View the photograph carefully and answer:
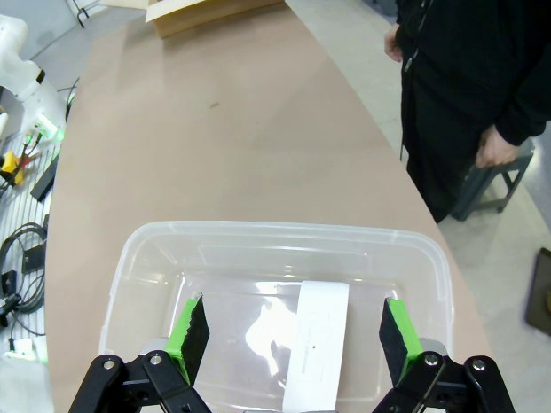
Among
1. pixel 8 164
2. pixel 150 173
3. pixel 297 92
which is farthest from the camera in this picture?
pixel 8 164

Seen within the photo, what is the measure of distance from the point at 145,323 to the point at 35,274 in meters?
0.486

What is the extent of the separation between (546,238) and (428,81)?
4.093ft

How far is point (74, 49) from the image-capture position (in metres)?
2.921

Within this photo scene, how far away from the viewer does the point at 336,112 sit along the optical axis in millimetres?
507

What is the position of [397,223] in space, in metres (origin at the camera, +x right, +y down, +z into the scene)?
(0.157, 0.022, 0.398)

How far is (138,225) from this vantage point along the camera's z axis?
454 millimetres

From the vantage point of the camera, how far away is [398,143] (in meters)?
1.550

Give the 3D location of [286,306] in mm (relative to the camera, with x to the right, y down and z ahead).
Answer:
(13, 118, 370)

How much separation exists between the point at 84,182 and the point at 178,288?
29.8 cm

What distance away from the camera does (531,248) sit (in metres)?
1.159

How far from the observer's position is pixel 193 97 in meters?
0.580

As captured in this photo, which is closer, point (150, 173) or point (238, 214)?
point (238, 214)

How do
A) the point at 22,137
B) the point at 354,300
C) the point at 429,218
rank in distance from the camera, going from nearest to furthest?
the point at 354,300 < the point at 429,218 < the point at 22,137

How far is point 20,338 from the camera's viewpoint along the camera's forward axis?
52.5 centimetres

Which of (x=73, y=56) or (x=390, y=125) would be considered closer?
(x=390, y=125)

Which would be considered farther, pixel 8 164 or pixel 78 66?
pixel 78 66

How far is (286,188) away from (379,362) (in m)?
0.258

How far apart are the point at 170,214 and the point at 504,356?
1.354 m

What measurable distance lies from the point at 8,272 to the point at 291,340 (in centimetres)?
74.6

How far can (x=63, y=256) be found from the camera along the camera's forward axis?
1.468 feet

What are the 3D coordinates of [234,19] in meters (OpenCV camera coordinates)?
(-0.103, -0.473, 0.719)

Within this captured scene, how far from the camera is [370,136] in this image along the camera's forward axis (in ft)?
1.548
